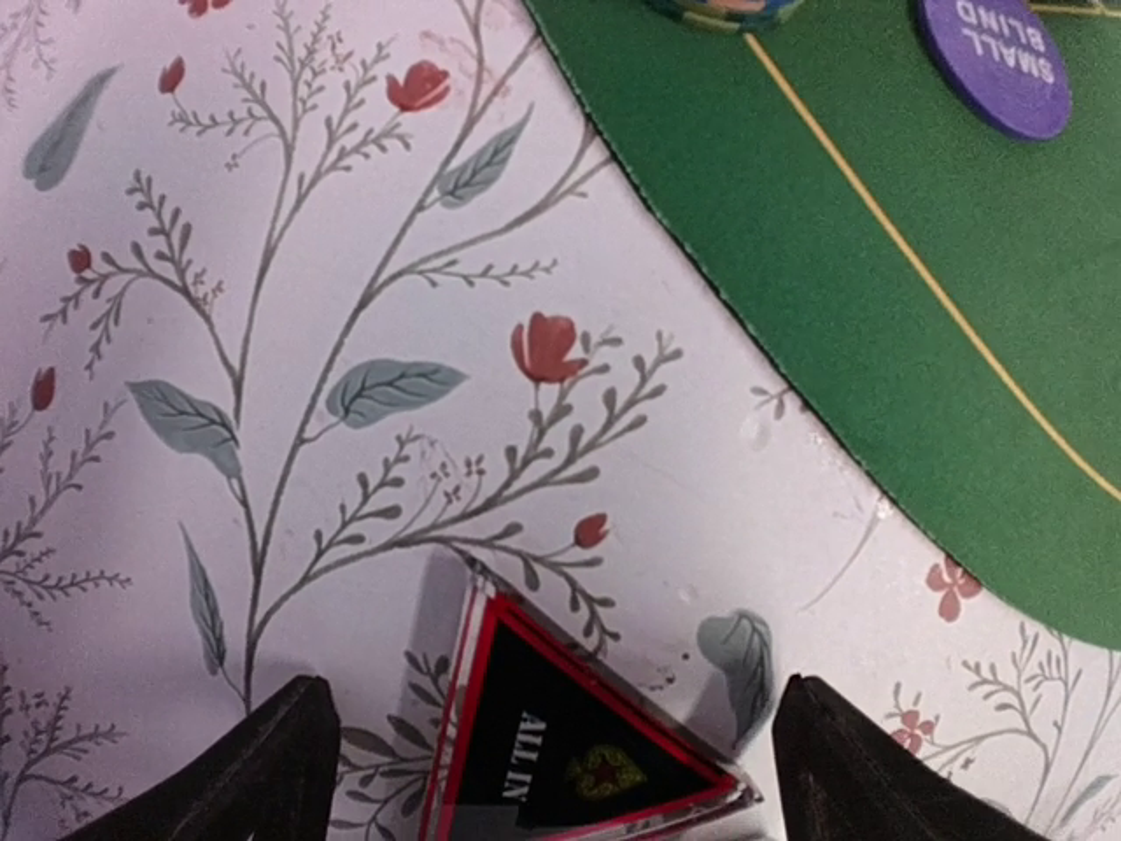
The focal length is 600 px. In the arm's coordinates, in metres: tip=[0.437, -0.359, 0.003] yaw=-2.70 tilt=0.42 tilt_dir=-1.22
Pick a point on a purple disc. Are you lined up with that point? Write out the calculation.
Purple disc: pixel (999, 56)
Spot straight below the gripper: (557, 714)
Error right in the picture ≈ 0.098 m
Error up in the picture ≈ 0.131 m
Picture right, in the arm's axes = (cos(yaw), sin(yaw)) = (cos(-2.70), sin(-2.70)) = (-0.904, -0.427)
Picture up, in the arm's axes = (-sin(yaw), cos(yaw)) = (0.427, -0.904)
Move = error right × picture right + error up × picture up = 0.098 × (-0.904, -0.427) + 0.131 × (0.427, -0.904) = (-0.033, -0.160) m
New position = tip + move = (0.437, -0.359) + (-0.033, -0.160) = (0.404, -0.519) m
Distance to move = √((-0.033)² + (-0.160)²) = 0.163 m
Lined up (within 0.02 m)? 0.163 ≥ 0.02, so no
